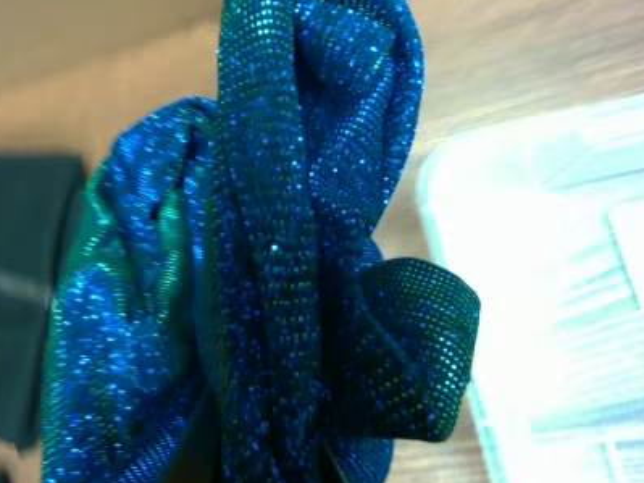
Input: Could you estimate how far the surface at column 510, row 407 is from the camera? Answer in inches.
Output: 15.4 in
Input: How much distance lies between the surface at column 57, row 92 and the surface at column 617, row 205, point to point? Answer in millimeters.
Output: 474 mm
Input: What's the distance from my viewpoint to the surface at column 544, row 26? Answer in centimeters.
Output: 42.0 cm
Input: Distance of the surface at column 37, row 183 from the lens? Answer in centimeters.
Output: 40.9 cm
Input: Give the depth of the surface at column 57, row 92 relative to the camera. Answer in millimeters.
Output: 463 mm
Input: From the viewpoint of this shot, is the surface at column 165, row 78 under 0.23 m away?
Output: No
